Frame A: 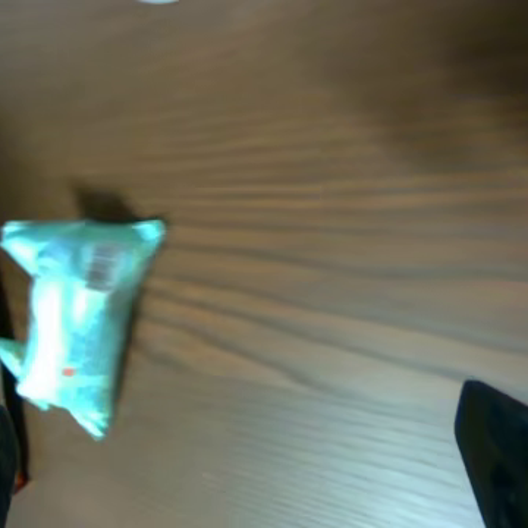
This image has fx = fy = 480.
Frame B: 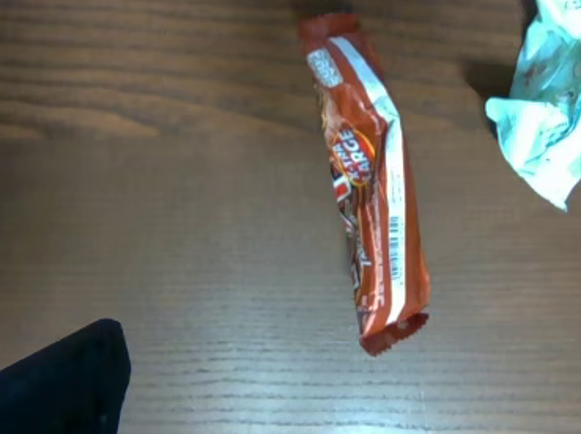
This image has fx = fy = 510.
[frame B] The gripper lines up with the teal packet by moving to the right.
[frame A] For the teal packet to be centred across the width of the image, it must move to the right.
